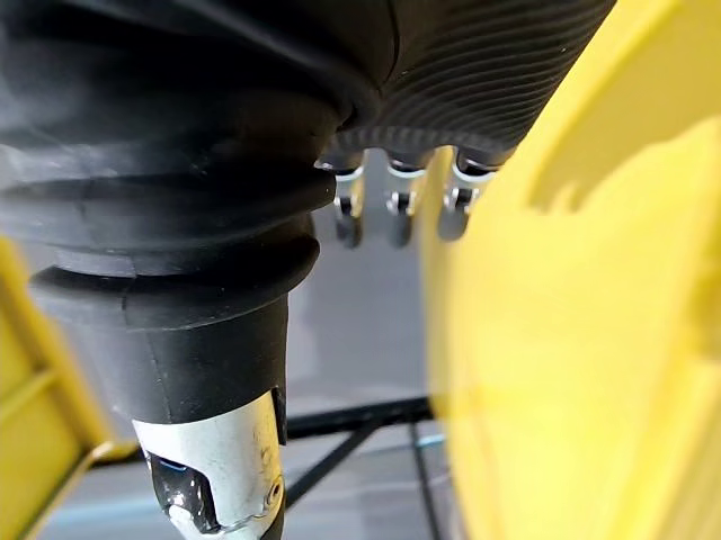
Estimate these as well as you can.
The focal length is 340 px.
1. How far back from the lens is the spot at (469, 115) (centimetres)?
8.2 centimetres
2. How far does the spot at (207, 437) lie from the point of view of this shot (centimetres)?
7.5 centimetres
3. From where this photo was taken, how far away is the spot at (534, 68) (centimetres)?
7.0 centimetres
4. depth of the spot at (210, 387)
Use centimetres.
7.0 centimetres
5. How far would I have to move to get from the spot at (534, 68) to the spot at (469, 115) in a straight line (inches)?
0.6 inches
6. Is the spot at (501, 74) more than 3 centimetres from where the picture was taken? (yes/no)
yes
